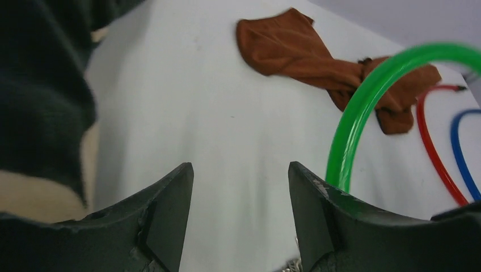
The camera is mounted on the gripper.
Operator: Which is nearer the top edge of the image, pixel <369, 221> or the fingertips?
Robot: The fingertips.
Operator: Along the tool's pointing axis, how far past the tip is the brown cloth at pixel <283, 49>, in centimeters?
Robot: 27.4 cm.
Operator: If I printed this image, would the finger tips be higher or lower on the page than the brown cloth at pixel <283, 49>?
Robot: Lower.
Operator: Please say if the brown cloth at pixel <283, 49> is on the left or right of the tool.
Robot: Right.
